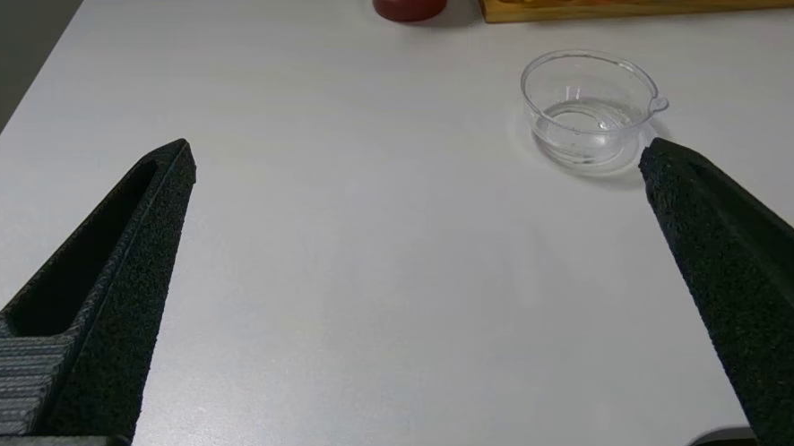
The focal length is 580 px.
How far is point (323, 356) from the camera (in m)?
0.301
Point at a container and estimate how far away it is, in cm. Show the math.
Location: (588, 107)
Opposite edges: (520, 92), (658, 134)
Size in the image = √((658 − 520)² + (134 − 92)²) = 144 px
Physical size ≈ 10.0 cm
Depth = focal length × physical size / size in the image = 580 × 10.0 / 144 = 40.3 cm
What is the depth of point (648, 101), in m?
0.426
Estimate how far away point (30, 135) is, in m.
0.436
